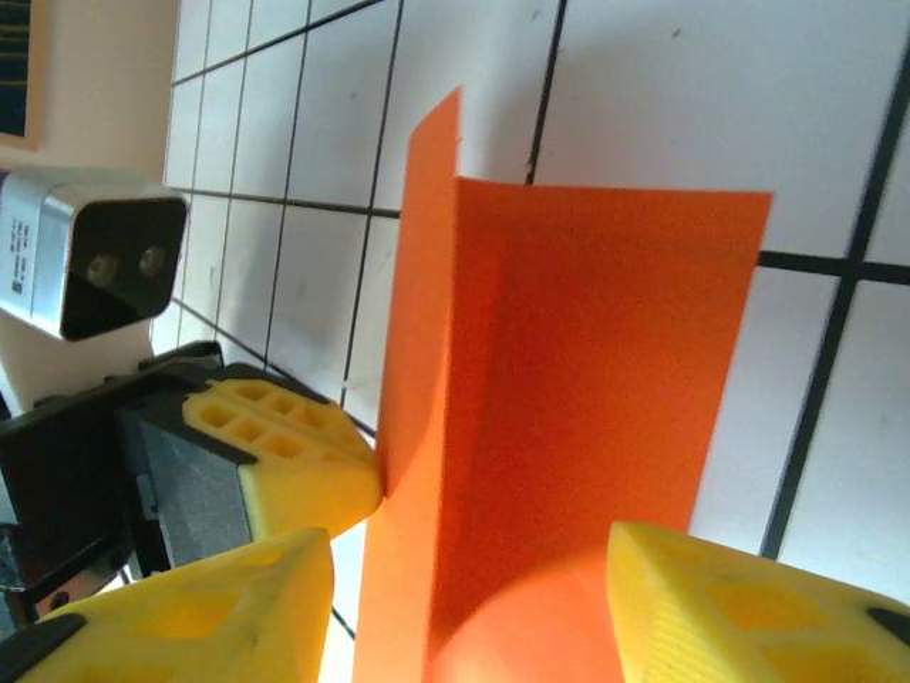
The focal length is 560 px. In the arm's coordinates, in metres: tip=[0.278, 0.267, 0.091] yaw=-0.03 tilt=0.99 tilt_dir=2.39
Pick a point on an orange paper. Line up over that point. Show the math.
Orange paper: at (563, 326)
Going straight down, the gripper lands at: (698, 502)
Offset right in the image ≈ -0.039 m
Offset up in the image ≈ 0.051 m
Image right, in the arm's axes = (cos(yaw), sin(yaw)) = (cos(-0.03), sin(-0.03)) = (1.000, -0.030)
Image up, in the arm's axes = (-sin(yaw), cos(yaw)) = (0.030, 1.000)
Move = offset right × image right + offset up × image up = -0.039 × (1.000, -0.030) + 0.051 × (0.030, 1.000) = (-0.037, 0.052) m
New position = tip + move = (0.278, 0.267) + (-0.037, 0.052) = (0.241, 0.319) m
Length of the move = √((-0.037)² + 0.052²) = 0.064 m
Lined up already (within 0.02 m)? 0.064 ≥ 0.02, so no
